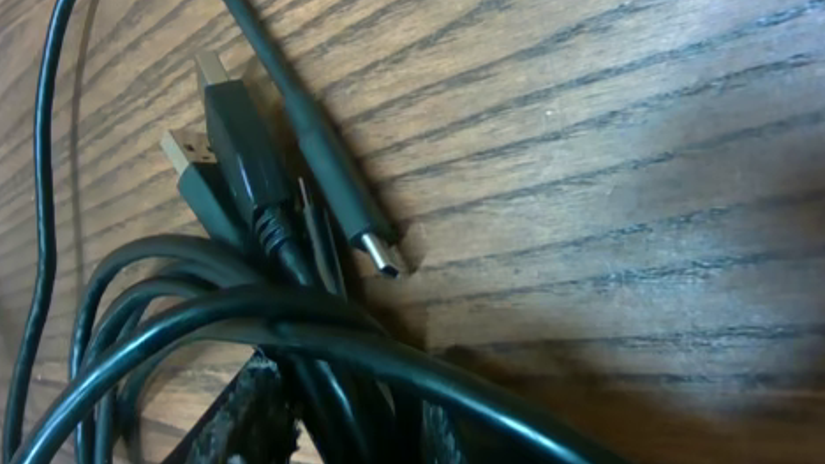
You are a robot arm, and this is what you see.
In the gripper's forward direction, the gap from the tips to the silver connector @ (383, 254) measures 13 millimeters.
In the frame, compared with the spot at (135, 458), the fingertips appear higher.
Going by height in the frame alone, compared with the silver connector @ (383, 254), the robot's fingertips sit lower.
